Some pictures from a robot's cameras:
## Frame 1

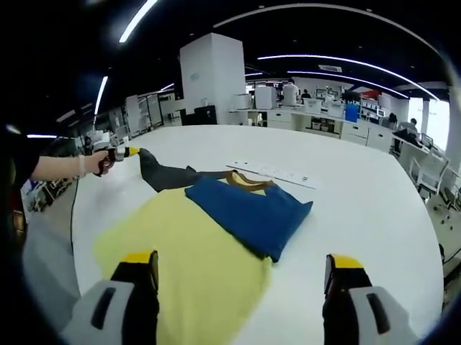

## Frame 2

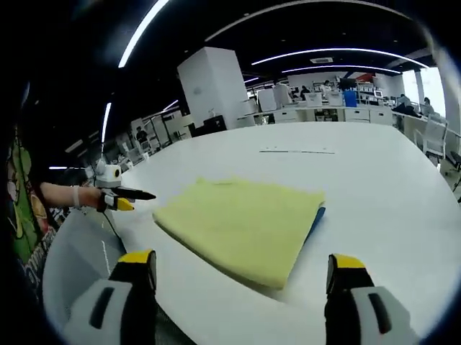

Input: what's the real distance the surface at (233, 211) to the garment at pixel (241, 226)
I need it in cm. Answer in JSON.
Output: {"answer_cm": 5.1}
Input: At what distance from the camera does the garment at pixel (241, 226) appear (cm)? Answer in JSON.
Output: {"answer_cm": 25.4}
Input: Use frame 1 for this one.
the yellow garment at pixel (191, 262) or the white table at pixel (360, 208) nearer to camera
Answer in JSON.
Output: {"answer": "yellow garment"}
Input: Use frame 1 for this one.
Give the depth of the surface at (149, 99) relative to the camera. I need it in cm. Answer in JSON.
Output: {"answer_cm": 488.8}
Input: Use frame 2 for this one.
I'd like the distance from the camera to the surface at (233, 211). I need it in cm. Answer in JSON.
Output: {"answer_cm": 29.9}
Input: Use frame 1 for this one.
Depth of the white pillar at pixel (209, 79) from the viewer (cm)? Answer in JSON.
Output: {"answer_cm": 236.3}
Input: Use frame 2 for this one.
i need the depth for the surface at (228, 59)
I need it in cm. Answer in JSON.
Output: {"answer_cm": 260.1}
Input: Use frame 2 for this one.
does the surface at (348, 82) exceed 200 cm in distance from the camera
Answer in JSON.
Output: {"answer": true}
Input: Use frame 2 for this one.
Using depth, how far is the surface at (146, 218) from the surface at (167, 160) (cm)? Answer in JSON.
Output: {"answer_cm": 70.4}
